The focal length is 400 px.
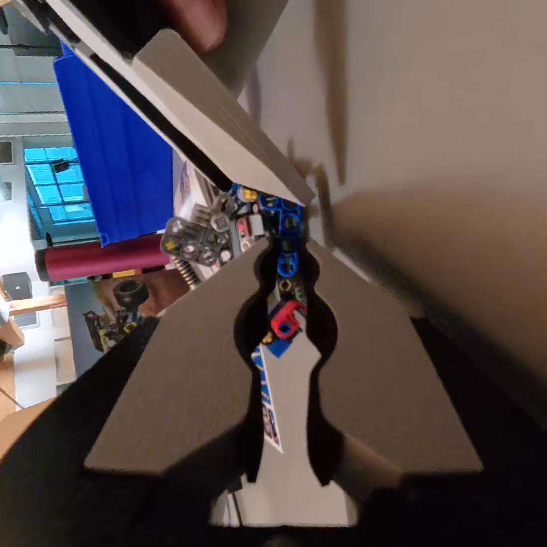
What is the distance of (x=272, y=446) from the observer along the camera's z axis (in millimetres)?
288

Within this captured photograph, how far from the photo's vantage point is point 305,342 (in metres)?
0.20

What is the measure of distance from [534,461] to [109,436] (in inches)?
2.80

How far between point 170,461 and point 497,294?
7.4 centimetres

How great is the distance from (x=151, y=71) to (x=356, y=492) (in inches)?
4.48

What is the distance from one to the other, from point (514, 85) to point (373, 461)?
0.240 feet

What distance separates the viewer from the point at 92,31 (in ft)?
0.36

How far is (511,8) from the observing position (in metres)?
0.07

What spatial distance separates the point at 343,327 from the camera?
0.09 m

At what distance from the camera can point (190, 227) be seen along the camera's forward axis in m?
0.18

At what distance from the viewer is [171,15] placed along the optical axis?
11.7cm

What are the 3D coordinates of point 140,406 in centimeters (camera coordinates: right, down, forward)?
(-2.4, 2.5, 7.4)

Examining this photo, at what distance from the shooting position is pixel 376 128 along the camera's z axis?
11.7 cm

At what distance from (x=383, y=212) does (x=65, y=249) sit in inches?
27.94

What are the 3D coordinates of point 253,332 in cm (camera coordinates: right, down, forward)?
(-0.5, 1.6, 10.3)

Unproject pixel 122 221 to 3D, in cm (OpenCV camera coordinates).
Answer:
(-20.4, -6.8, 55.4)

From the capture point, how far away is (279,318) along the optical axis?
0.525 feet
